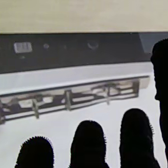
Camera-to-spot at (135,131) range? Answer in a sentence.
=> Seen from the camera, the spot at (135,131) lies at a depth of 13.6 centimeters.
Taking 64 centimeters as the threshold, is the spot at (72,86) beyond it from the camera?
=> nope
Estimate the camera's range to the spot at (66,73). Answer in a sentence.
=> Along the camera's viewing axis, the spot at (66,73) is 47.9 centimeters out.
100 centimeters — is the spot at (77,95) closer than that to the camera?
=> yep
Give the depth of the spot at (60,90) relative to the camera. Answer in a sentence.
=> The estimated depth of the spot at (60,90) from the camera is 46.9 centimeters.
